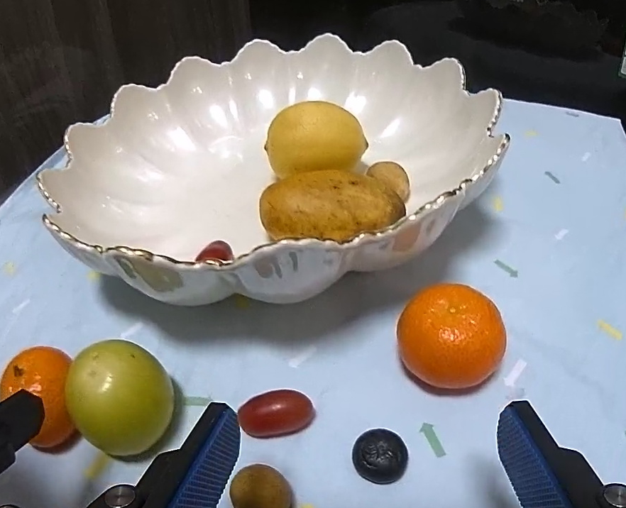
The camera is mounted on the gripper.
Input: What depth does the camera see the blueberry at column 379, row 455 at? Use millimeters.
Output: 145 millimetres
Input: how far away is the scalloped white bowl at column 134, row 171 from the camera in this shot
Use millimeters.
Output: 298 millimetres
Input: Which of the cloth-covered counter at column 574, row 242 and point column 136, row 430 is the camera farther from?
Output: the cloth-covered counter at column 574, row 242
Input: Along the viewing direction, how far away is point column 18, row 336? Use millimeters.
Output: 218 millimetres
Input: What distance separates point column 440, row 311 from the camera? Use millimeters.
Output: 164 millimetres
